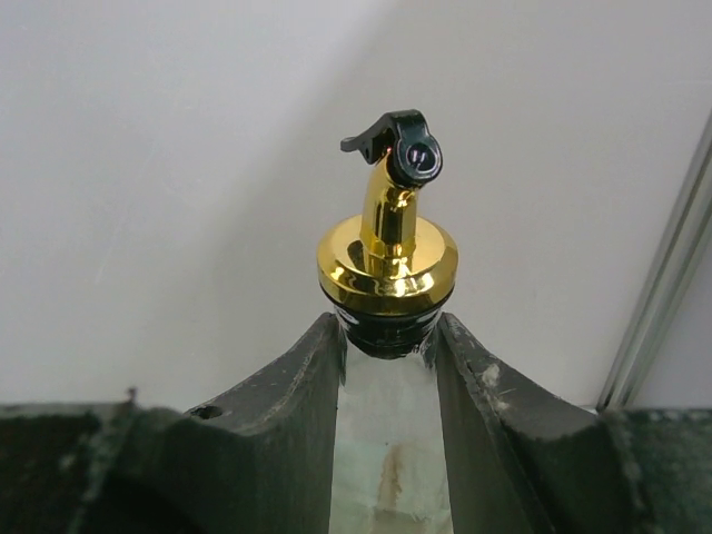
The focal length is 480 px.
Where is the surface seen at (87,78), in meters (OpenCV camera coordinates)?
(-0.210, -0.148, 0.390)

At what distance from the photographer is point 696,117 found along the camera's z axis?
43.4 cm

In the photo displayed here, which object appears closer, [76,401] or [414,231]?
[414,231]

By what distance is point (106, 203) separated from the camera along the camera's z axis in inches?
17.60

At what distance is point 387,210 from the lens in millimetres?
101

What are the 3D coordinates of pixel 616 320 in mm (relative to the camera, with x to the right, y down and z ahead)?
(335, 70, 589)

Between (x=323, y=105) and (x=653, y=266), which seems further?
(x=653, y=266)

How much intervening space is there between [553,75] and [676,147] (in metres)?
0.162

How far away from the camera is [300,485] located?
79 millimetres

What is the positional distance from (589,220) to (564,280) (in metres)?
0.081

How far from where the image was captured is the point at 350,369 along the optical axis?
0.134 meters

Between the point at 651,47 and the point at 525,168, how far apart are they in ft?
0.476

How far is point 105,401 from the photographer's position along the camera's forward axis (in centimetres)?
59.2

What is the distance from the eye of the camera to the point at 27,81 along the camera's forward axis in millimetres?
389

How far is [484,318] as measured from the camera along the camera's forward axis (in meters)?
0.566

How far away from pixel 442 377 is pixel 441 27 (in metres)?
0.341

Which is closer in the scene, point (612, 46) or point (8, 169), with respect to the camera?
point (612, 46)

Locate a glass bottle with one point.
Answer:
(387, 250)
